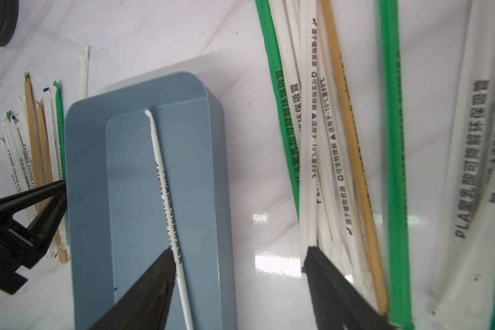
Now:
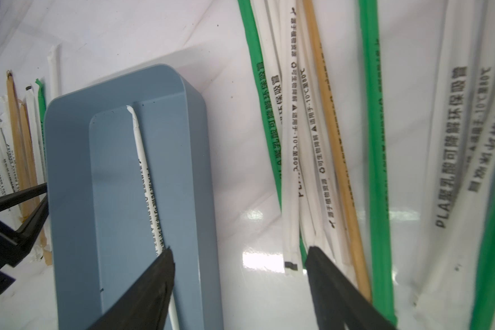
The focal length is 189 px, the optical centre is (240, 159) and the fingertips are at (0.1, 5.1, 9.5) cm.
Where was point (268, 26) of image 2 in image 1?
[288, 37]
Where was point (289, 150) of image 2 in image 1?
[308, 158]
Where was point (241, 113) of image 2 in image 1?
[259, 120]
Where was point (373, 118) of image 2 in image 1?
[393, 128]
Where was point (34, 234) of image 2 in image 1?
[51, 235]
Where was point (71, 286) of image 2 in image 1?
[86, 283]
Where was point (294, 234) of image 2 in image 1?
[311, 240]
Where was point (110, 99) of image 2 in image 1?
[128, 103]
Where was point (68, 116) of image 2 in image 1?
[87, 118]
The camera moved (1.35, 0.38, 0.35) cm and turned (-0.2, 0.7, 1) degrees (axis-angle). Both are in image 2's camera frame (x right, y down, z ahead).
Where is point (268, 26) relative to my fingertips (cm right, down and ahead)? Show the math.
Match in image 1: (288, 37)
Lens distortion: small
Without the rotation = (288, 37) rotated by (0.2, -0.7, -1) degrees = (284, 36)
Parallax in x = 284 - 268 = 16 px
Pixels from centre = 284 - 240 = 44 px
Depth = (focal length * move right - pixels from centre * move ahead) / parallax = (189 * 1.35 - 44 * 0.35) / 16 = (255.15 - 15.4) / 16 = 239.75 / 16 = 15.0 cm
Right of the camera: about 2.2 cm
Down from the camera: about -9.8 cm
Offset = (right, down, depth) - fingertips = (2.2, -9.8, 15.0) - (0.1, 5.1, 9.5) = (2.1, -14.9, 5.5) cm
Is that point where the fingertips would close? no
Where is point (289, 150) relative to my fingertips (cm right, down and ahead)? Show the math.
Match in image 1: (308, 158)
Lens distortion: small
Without the rotation = (308, 158) rotated by (0.2, -0.7, -1) degrees = (305, 156)
Parallax in x = 305 - 289 = 16 px
Pixels from centre = 305 - 240 = 65 px
Depth = (focal length * move right - pixels from centre * move ahead) / parallax = (189 * 1.35 - 65 * 0.35) / 16 = (255.15 - 22.75) / 16 = 232.4 / 16 = 14.5 cm
Right of the camera = (x - centre x) * depth / focal length = (289 - 240) * 14.5 / 189 = 3.8 cm
Down from the camera = (y - centre y) * depth / focal length = (150 - 159) * 14.5 / 189 = -0.7 cm
Offset = (right, down, depth) - fingertips = (3.8, -0.7, 14.5) - (0.1, 5.1, 9.5) = (3.7, -5.8, 5.0) cm
Is that point where the fingertips would close? no
